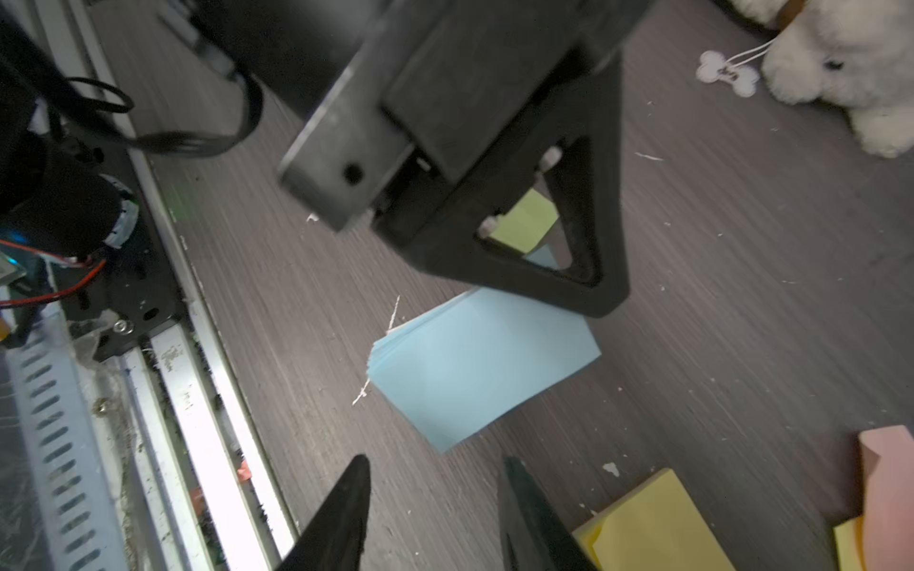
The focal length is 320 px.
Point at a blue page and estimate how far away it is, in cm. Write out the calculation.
Location: (493, 349)
Edge pixels: (449, 303), (512, 407)
Span in pixels = sqrt((512 - 449)**2 + (407 - 303)**2) = 122 px
Real span ~ 4.7 cm
Distance = focal length * real span / span in pixels = 320 * 4.7 / 122 = 12.3 cm
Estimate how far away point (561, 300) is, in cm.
10.5
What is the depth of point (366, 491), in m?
0.086
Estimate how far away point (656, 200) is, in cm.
26.6
